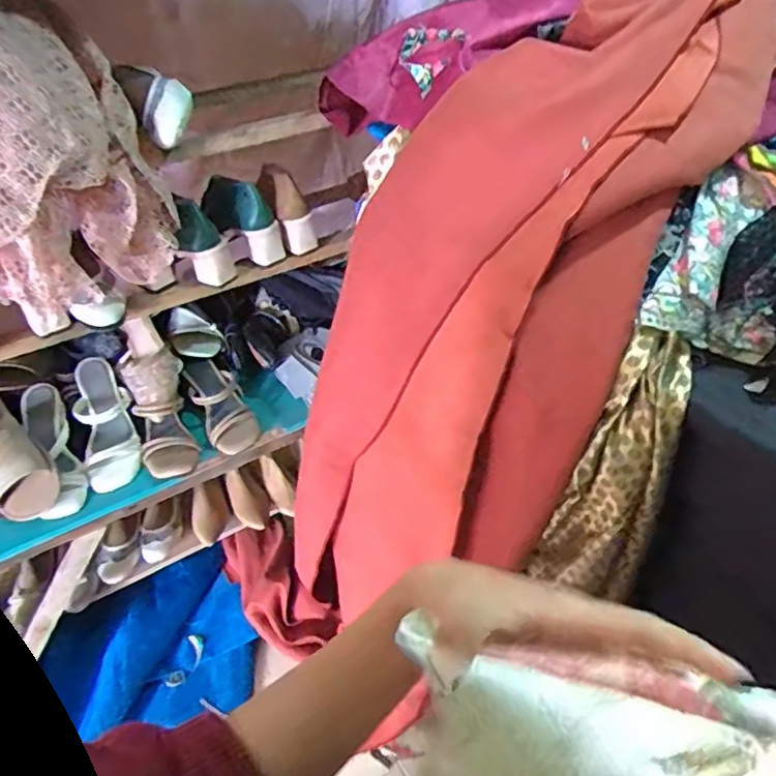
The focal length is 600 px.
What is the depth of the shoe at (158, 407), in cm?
102.6
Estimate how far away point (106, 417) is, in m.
0.98
